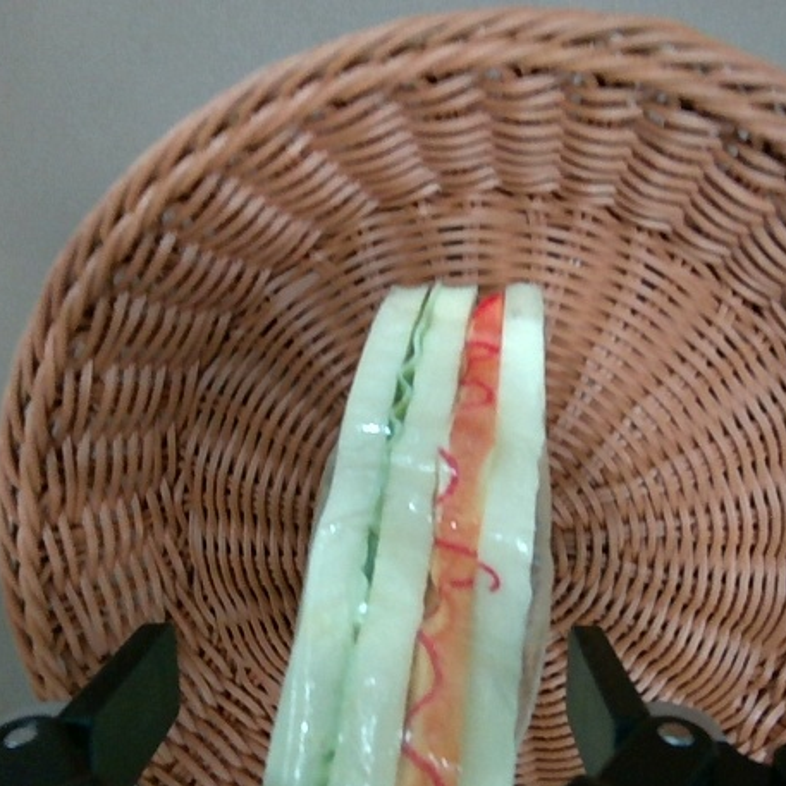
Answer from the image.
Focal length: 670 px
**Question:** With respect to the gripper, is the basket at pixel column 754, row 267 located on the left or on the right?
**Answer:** right

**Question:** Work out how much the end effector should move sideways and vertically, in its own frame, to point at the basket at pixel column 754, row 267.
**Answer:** right 4.2 inches, up 3.6 inches

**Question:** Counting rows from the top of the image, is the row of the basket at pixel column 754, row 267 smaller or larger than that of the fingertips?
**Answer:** smaller

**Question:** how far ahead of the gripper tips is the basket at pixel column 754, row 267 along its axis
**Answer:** 1.8 inches

